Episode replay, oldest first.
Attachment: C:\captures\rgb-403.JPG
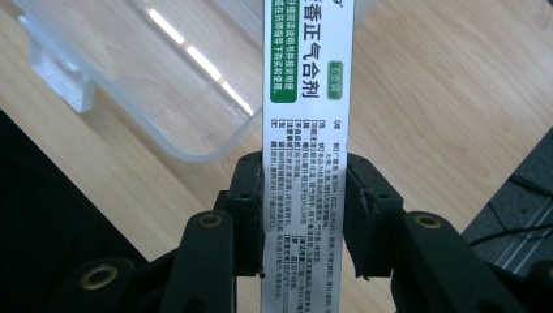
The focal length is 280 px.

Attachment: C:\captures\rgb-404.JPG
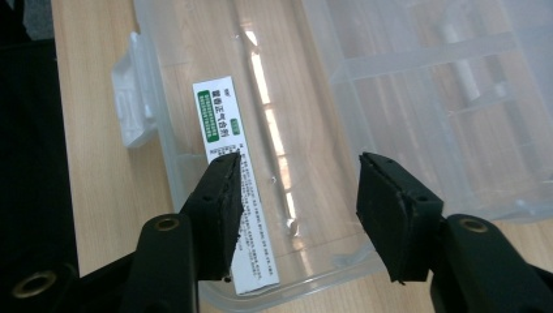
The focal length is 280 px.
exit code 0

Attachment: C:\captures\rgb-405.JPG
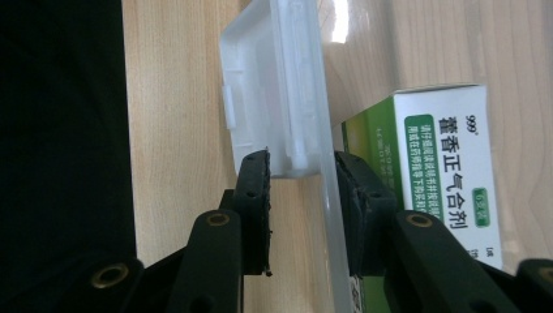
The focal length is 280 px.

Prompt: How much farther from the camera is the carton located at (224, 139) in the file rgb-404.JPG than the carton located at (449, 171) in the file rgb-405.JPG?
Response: 100 mm

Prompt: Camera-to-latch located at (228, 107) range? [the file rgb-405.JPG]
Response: approx. 115 mm

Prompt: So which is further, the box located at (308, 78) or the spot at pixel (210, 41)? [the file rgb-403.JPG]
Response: the spot at pixel (210, 41)

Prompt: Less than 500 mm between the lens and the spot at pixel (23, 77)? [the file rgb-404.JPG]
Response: yep

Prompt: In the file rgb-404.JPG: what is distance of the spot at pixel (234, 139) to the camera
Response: approx. 187 mm

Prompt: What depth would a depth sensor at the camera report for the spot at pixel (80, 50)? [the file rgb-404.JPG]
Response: approx. 278 mm

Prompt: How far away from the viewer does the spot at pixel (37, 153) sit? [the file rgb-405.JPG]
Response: approx. 228 mm

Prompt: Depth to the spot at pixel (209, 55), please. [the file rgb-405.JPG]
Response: approx. 181 mm

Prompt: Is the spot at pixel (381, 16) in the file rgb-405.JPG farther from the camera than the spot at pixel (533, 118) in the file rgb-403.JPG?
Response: nope

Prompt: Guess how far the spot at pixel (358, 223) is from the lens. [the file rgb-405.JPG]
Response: approx. 78 mm

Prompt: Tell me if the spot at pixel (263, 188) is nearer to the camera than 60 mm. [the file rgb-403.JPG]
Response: nope

